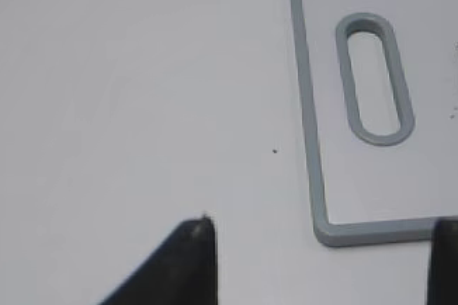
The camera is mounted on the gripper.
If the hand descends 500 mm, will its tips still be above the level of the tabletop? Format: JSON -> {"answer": false}
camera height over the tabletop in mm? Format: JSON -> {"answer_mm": 341}
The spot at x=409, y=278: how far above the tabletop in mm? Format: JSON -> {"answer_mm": 0}
